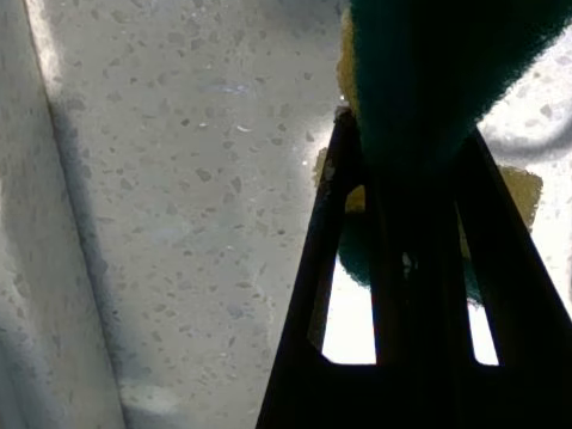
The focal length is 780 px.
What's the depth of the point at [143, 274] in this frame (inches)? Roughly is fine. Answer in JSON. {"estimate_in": 10}
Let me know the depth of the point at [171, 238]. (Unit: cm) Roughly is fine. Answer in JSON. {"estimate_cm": 25}
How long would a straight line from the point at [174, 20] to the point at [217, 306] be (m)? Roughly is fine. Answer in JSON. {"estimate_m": 0.10}
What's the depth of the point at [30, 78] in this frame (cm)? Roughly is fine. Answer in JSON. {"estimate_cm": 22}
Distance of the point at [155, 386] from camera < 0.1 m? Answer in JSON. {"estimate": false}
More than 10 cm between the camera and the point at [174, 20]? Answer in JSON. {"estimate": true}
